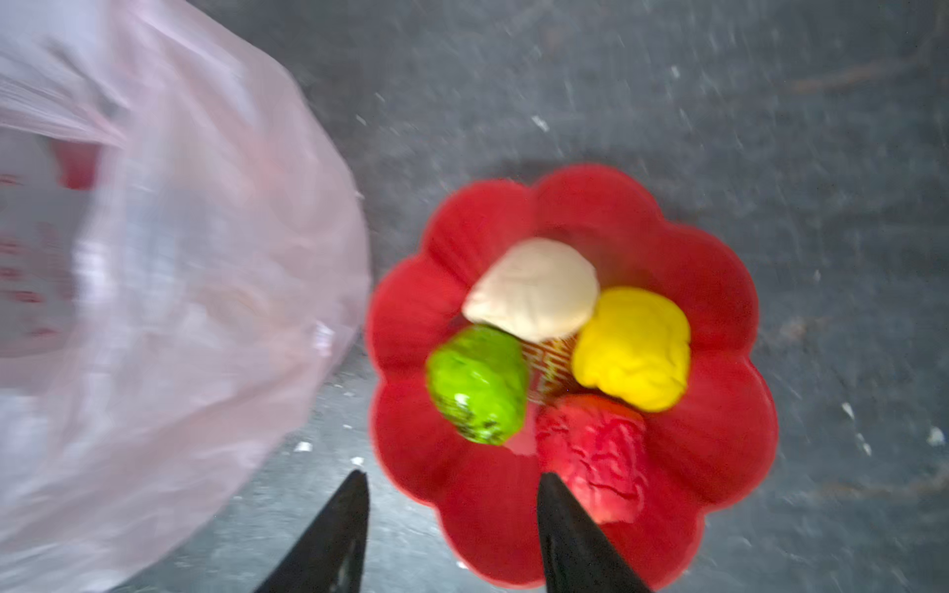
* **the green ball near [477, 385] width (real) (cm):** 6.3
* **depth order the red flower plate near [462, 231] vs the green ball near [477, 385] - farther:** red flower plate
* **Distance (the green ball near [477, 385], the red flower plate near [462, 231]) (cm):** 10.8
